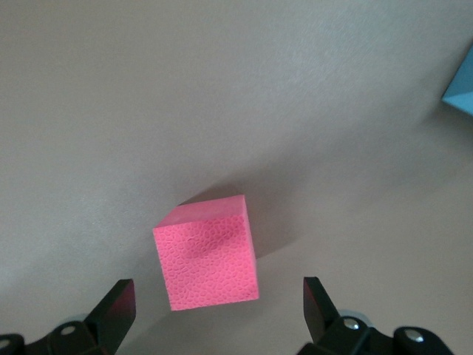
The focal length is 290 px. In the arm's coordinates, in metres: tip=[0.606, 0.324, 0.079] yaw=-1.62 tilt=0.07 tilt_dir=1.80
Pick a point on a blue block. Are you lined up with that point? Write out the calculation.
Blue block: at (459, 94)
Going straight down, the gripper lands at: (223, 265)
Error right in the image ≈ 0.169 m
Error up in the image ≈ 0.111 m
Image right, in the arm's axes = (cos(yaw), sin(yaw)) = (cos(-1.62), sin(-1.62)) = (-0.049, -0.999)
Image up, in the arm's axes = (-sin(yaw), cos(yaw)) = (0.999, -0.049)
Move = error right × image right + error up × image up = 0.169 × (-0.049, -0.999) + 0.111 × (0.999, -0.049) = (0.103, -0.174) m
New position = tip + move = (0.606, 0.324) + (0.103, -0.174) = (0.709, 0.150) m
Distance to move = √(0.103² + (-0.174)²) = 0.202 m
Lined up (within 0.02 m)? 0.202 ≥ 0.02, so no
